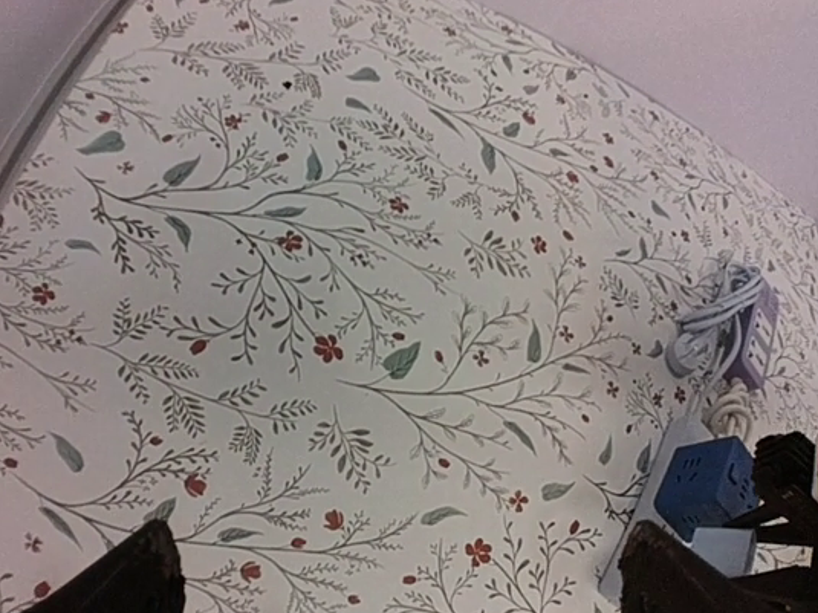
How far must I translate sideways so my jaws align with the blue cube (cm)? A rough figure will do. 21 right
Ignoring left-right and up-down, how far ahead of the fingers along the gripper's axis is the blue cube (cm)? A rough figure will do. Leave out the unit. 16
